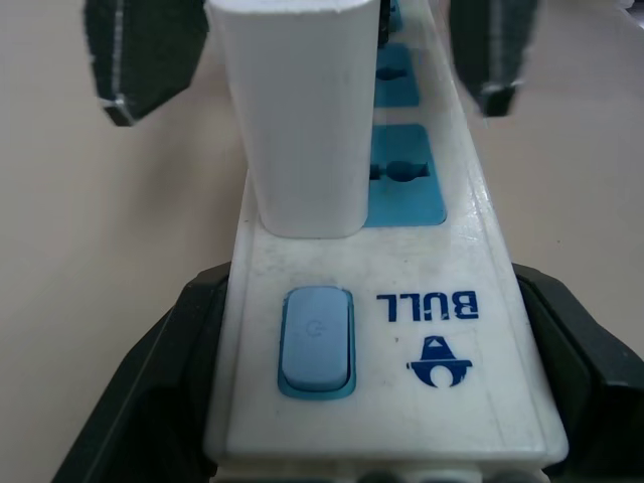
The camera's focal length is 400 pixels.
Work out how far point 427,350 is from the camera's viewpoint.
That's 6.8 cm.

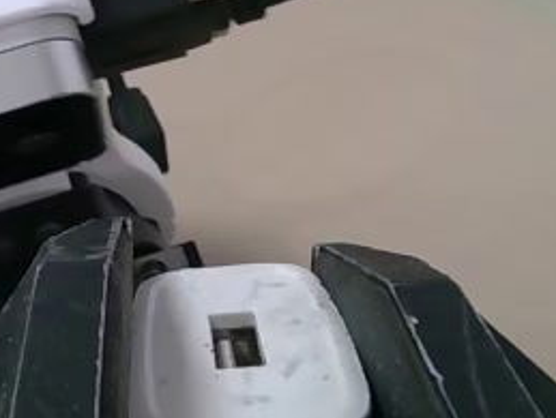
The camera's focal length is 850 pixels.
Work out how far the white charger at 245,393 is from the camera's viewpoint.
That's 7.8 cm.

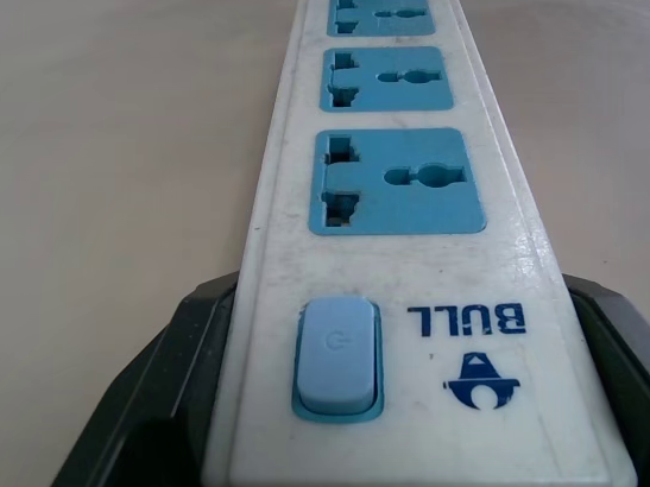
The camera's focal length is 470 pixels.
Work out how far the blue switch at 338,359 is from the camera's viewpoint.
That's 6.5 cm.

